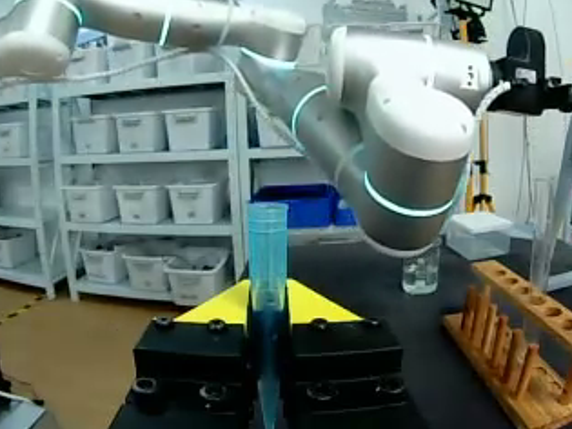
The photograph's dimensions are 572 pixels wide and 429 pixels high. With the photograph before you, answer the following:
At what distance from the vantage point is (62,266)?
7.909 ft

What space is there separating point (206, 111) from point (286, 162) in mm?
715

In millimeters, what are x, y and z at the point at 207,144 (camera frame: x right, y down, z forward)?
(-430, -379, 2051)

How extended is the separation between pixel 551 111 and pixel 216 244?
8.651ft

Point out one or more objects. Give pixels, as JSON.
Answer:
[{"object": "beaker", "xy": [416, 264]}]

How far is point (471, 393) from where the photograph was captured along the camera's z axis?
0.322 metres

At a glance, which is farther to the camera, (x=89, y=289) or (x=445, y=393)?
(x=89, y=289)

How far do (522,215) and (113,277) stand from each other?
2.860 metres

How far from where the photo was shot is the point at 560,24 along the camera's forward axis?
86.98 inches

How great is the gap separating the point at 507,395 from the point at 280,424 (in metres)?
0.209

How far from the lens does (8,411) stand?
2.258 feet

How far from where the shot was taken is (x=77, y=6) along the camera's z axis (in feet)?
1.489

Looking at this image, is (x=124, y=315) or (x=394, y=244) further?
(x=124, y=315)

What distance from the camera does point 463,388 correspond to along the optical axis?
33.3 centimetres

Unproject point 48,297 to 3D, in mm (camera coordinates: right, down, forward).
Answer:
(-1601, 639, 2230)

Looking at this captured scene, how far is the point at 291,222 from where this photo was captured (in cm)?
200.1

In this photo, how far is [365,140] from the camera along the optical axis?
0.372 metres
